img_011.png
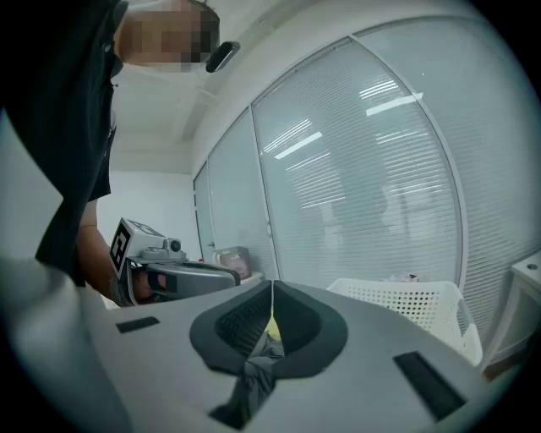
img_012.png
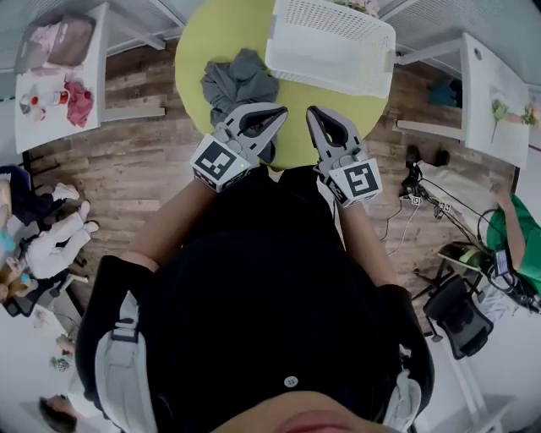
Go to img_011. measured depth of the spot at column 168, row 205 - 205.3 cm.
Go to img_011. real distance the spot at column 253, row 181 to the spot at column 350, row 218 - 79.0 cm.
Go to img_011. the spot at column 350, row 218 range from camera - 59.6 cm.
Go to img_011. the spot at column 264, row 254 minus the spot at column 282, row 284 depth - 92.0 cm.
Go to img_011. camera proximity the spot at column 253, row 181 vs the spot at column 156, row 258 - The spot at column 156, row 258.
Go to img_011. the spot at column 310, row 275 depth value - 77.0 cm.
